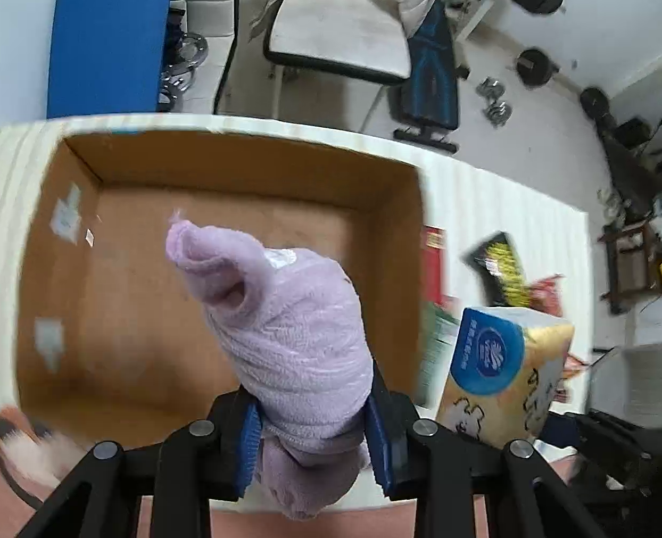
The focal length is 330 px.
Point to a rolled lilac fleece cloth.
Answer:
(287, 328)

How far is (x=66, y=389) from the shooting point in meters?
0.229

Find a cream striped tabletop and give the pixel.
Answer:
[494, 200]

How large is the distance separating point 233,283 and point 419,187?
0.230m

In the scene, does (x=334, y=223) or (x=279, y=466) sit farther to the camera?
(x=334, y=223)

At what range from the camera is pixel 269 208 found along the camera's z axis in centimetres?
34.3

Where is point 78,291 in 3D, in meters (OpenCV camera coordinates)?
(-0.264, 0.022, 0.264)

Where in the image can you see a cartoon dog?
(505, 376)

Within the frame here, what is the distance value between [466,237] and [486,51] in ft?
6.258

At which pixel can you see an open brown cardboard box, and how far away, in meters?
(106, 291), 0.284 meters

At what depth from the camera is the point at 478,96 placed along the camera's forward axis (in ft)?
4.642

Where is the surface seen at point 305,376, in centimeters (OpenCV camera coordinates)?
(-0.7, 2.9, 8.4)

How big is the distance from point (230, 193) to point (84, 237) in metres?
0.169

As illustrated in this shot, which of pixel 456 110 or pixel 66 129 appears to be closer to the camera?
pixel 66 129

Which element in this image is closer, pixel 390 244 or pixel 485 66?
pixel 390 244

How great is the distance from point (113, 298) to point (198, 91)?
0.589 meters

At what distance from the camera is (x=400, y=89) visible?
118.3cm

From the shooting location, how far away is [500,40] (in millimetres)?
1564

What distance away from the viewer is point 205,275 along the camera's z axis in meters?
0.076

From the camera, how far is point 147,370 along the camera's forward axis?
0.907ft

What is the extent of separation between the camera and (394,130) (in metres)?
1.223
